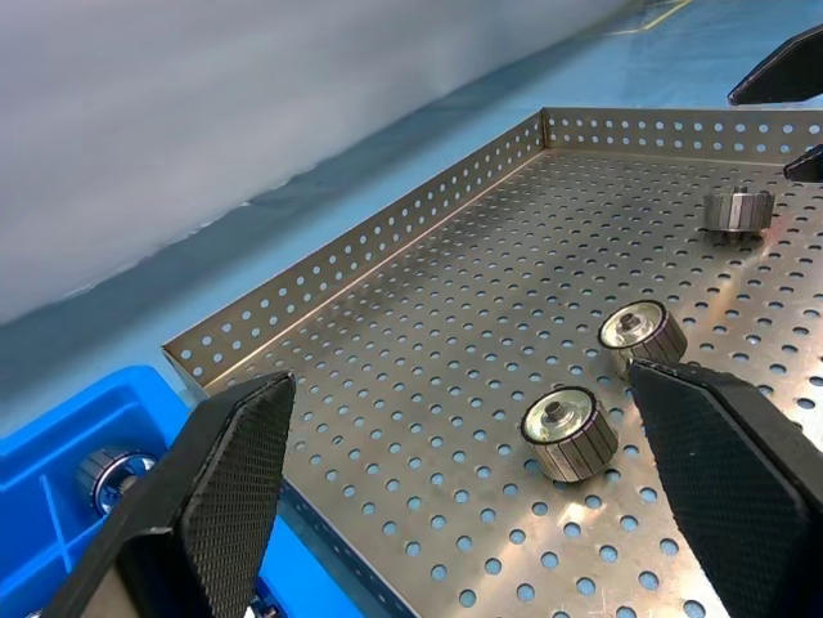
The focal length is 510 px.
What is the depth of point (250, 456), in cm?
7.9
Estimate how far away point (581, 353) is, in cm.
30.4
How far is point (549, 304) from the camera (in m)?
0.347
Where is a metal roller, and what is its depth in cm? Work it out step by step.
Pixel: (567, 428)
Opposite edges: (546, 395), (592, 474)
Size in pixels = sqrt((592 - 546)^2 + (474 - 395)^2) = 91 px
True size: about 4.0 cm
Distance = focal length * true size / size in pixels = 510 * 4.0 / 91 = 22.4 cm
